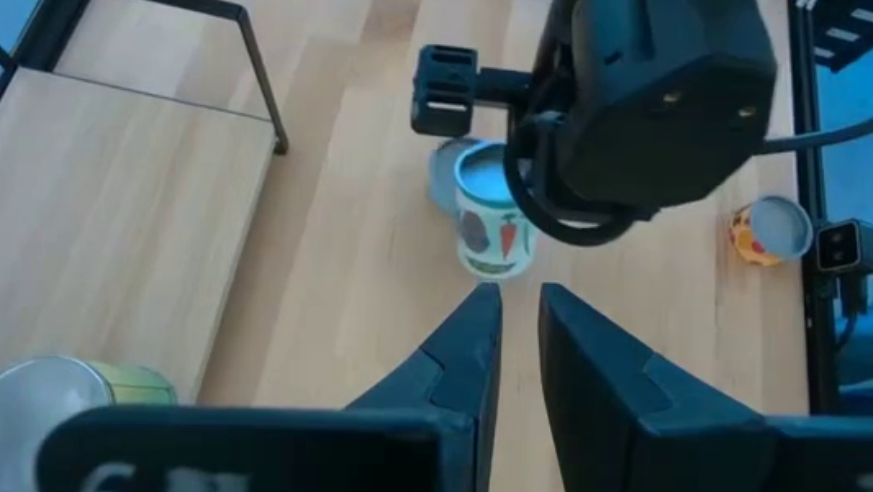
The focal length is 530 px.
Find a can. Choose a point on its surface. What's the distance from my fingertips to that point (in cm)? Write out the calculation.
Where the fingertips would meet: at (517, 307), depth ≈ 11.0 cm
Can: at (770, 225), depth ≈ 49.8 cm
Forward = object depth - fingertip depth = 49.8 - 11.0 = 38.8 cm
Right of the fingertips ≈ 27.6 cm
Down from the fingertips ≈ -0.9 cm
Total distance = sqrt(forward^2 + right^2 + down^2) = sqrt(38.8^2 + 27.6^2 + (-0.9)^2) = 47.6 cm
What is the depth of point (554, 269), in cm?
47.7
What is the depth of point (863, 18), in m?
0.765
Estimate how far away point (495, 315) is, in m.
0.088
